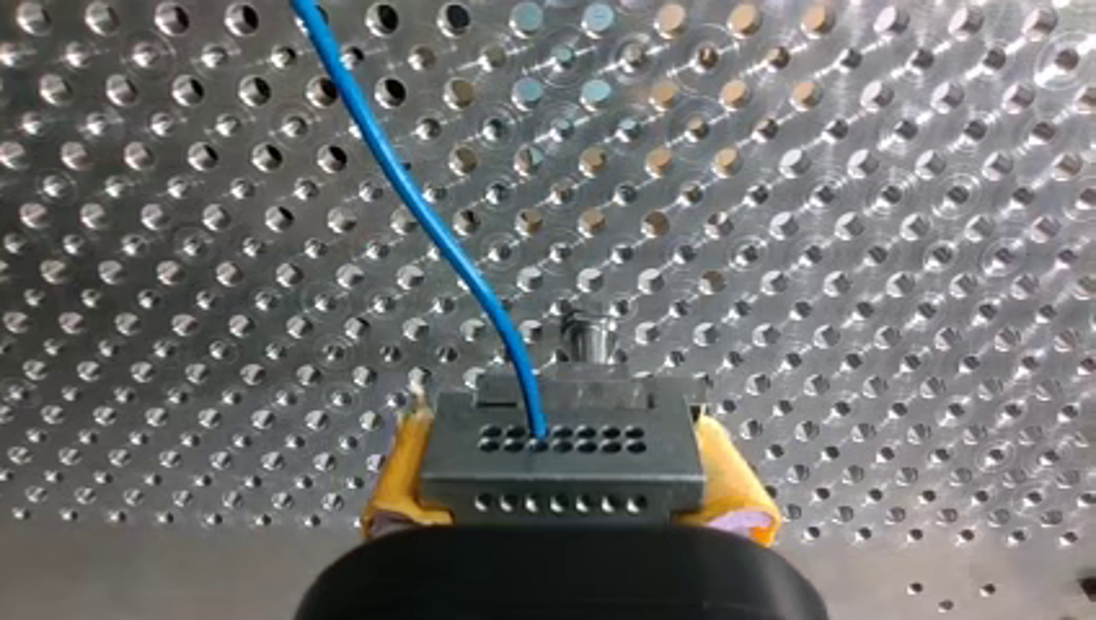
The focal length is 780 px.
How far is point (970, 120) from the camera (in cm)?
22.9
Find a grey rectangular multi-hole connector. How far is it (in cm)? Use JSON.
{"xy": [611, 471], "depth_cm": 11.3}
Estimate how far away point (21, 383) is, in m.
0.291
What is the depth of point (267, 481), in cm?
31.1
